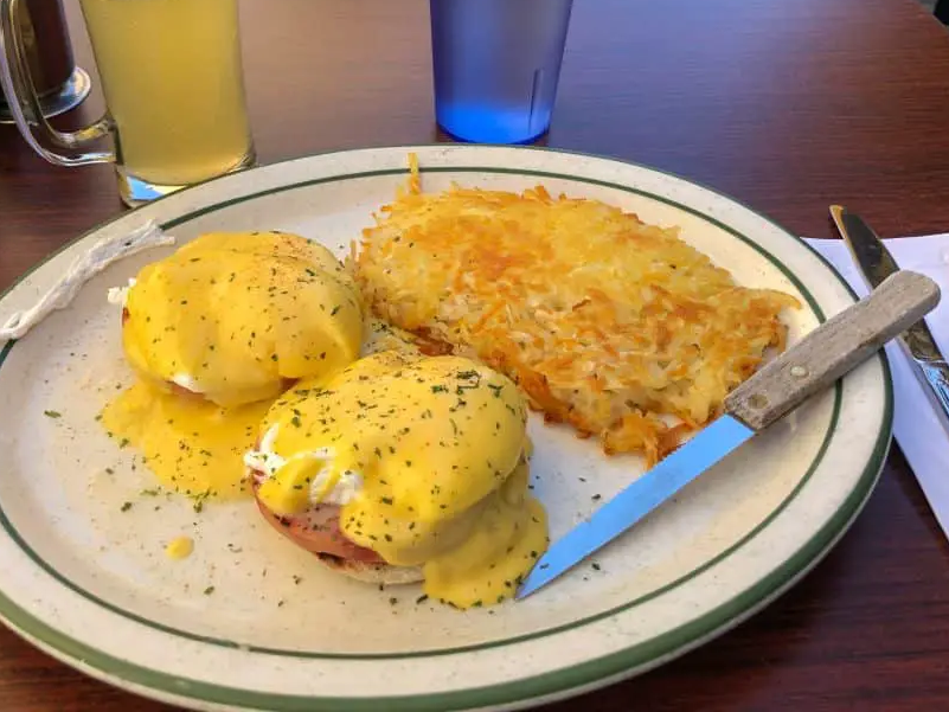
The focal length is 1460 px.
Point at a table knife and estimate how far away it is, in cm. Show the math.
Position in the image: (750, 412)
Edges: (517, 595), (928, 277)
Size in the image = √((928 - 517)² + (595 - 277)²) = 520 px
Real size ≈ 17.4 cm
Depth = focal length · real size / size in the image = 1460 · 17.4 / 520 = 48.9 cm
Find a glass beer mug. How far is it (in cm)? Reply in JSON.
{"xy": [136, 14], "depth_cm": 57.5}
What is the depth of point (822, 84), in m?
0.702
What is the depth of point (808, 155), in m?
0.649
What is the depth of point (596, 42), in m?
0.741
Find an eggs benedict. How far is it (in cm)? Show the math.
Position in the image: (405, 474)
Edges: (262, 423), (545, 525)
Size in the image = √((545 - 262)² + (525 - 423)²) = 301 px
Real size ≈ 9.4 cm
Depth = focal length · real size / size in the image = 1460 · 9.4 / 301 = 45.6 cm
